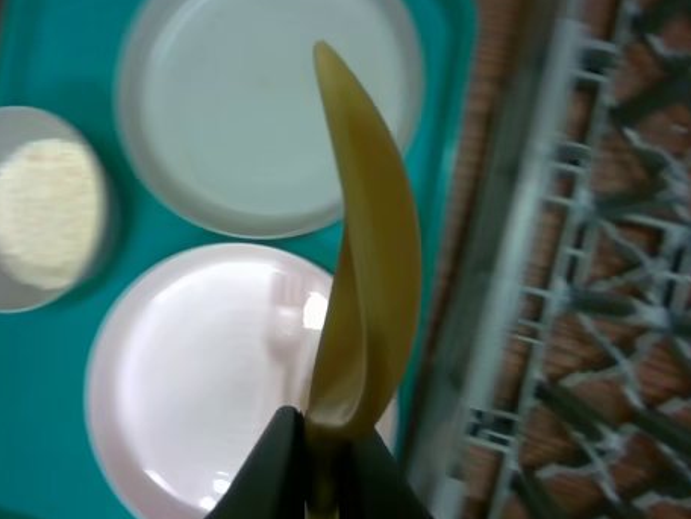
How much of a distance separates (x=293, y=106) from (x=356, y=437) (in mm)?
261

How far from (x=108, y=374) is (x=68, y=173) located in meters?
0.130

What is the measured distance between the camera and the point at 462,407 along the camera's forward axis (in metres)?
0.201

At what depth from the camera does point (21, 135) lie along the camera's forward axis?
11.78 inches

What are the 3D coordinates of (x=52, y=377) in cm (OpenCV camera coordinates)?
(-19.6, 7.9, 31.8)

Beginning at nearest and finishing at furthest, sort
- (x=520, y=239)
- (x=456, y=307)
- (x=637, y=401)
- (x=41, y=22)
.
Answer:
1. (x=520, y=239)
2. (x=456, y=307)
3. (x=637, y=401)
4. (x=41, y=22)

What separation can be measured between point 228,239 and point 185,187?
0.043 m

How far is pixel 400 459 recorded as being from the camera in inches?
11.16

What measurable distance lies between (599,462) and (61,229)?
0.350 m

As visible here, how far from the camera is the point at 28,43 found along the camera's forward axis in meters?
0.322

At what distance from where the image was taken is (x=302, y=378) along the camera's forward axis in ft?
0.977

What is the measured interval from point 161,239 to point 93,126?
0.091m

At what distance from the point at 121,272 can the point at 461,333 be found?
21.7 centimetres

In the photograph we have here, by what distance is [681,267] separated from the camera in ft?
0.904

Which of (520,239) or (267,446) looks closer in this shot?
(267,446)

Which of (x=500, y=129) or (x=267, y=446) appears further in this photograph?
(x=500, y=129)

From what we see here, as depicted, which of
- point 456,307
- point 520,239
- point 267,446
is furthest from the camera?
point 456,307

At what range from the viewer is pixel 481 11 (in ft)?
0.980

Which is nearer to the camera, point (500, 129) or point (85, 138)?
point (500, 129)

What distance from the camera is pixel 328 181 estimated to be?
301mm

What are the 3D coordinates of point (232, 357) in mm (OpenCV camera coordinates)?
(-70, 61, 303)

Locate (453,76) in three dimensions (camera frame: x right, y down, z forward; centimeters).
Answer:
(6.3, -10.6, 28.8)

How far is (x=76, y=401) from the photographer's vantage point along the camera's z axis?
316 mm
